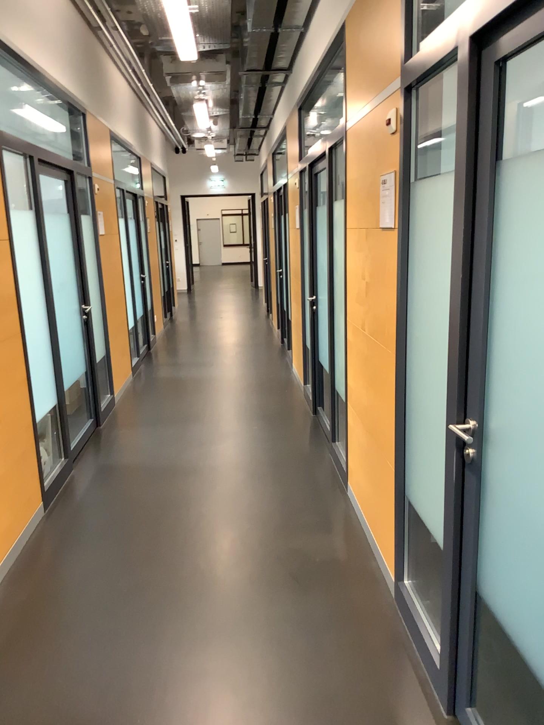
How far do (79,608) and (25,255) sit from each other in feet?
6.84

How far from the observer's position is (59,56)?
437 centimetres

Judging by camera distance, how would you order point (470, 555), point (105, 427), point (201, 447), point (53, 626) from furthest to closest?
1. point (105, 427)
2. point (201, 447)
3. point (53, 626)
4. point (470, 555)

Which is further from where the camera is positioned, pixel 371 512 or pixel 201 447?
pixel 201 447

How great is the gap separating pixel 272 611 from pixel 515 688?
3.16ft

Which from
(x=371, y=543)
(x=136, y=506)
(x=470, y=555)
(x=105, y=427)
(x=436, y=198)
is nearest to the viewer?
(x=470, y=555)

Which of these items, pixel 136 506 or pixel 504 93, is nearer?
pixel 504 93

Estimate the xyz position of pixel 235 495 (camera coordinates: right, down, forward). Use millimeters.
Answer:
(-216, 858, 3658)

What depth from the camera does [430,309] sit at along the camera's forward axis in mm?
1957

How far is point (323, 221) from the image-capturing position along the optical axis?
4.66 metres

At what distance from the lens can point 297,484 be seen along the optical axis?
3.79m

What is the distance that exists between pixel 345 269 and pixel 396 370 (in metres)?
0.74

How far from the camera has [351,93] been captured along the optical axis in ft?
8.59

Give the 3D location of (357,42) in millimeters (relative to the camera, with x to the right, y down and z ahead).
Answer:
(366, -1325, 2555)

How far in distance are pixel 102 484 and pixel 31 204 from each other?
6.04ft

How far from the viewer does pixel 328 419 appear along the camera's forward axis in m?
4.88

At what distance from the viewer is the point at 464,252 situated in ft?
5.44

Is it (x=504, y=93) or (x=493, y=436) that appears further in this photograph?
(x=504, y=93)

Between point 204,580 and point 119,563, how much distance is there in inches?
18.2

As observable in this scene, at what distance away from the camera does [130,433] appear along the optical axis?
15.8ft

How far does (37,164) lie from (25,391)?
5.19 feet

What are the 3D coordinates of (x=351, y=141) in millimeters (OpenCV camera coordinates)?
(364, -964, 2725)

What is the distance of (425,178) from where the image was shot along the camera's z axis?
207 centimetres
